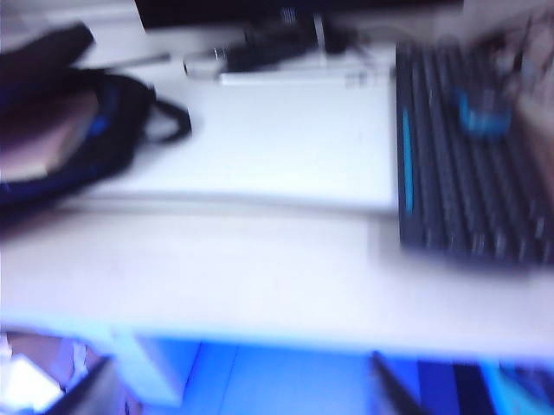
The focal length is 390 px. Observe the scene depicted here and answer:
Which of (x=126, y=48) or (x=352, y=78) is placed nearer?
(x=352, y=78)

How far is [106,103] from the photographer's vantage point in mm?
582

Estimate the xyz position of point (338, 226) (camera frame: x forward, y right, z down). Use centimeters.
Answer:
(45.6, 6.6, 2.4)

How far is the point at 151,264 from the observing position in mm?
451

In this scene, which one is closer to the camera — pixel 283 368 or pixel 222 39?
pixel 222 39

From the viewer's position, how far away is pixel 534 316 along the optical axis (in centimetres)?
34.3

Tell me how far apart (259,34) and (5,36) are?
588mm

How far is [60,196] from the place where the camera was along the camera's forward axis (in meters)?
0.485

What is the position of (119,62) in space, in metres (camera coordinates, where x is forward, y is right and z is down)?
(0.834, -0.342, -0.303)

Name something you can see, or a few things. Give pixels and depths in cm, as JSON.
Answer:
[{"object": "backpack", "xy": [78, 130], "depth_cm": 53.7}, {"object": "black keyboard", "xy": [467, 156], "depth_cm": 41.8}]

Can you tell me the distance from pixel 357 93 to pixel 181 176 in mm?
302

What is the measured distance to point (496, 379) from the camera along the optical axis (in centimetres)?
54.3

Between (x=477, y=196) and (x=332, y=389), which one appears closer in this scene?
(x=477, y=196)

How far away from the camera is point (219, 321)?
37.9 centimetres

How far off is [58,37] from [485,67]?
0.618m

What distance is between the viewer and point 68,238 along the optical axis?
20.00 inches

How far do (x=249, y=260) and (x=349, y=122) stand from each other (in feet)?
0.794

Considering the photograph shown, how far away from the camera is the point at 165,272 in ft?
1.436
